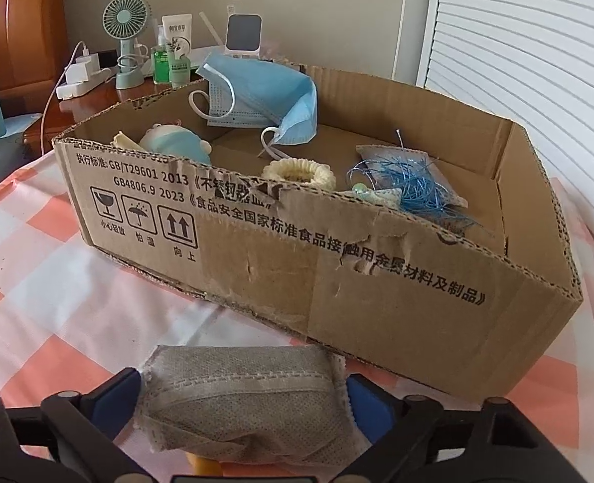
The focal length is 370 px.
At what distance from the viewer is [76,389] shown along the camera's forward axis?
0.458ft

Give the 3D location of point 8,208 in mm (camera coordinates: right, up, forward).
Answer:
(-239, 36, 244)

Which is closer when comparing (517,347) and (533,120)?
(517,347)

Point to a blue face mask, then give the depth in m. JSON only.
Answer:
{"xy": [257, 98], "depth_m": 0.295}

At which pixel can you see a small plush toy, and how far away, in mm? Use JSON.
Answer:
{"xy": [172, 140], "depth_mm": 203}

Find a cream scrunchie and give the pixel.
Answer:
(299, 172)

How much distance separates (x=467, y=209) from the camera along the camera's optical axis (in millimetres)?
259

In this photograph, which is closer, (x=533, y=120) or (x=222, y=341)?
(x=222, y=341)

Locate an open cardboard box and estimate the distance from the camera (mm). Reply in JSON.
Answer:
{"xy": [357, 277], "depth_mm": 136}

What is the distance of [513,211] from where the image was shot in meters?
0.24

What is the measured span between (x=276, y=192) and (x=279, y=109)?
208mm

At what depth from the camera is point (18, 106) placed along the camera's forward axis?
64.9 centimetres

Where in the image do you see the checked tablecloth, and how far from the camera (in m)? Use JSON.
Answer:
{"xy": [23, 307], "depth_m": 0.173}

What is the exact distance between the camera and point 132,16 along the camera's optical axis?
0.61 metres

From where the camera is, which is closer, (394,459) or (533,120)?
(394,459)

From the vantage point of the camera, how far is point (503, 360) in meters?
0.13

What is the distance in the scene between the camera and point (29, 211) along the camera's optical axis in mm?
244

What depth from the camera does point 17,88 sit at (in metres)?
0.62

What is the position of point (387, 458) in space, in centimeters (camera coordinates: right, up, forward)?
(1.9, -4.1, 6.3)

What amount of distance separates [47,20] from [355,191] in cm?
81.3

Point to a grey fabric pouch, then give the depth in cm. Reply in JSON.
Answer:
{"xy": [247, 409], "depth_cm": 11.6}

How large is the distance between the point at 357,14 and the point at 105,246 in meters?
0.88

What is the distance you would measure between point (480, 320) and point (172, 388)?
0.11 m
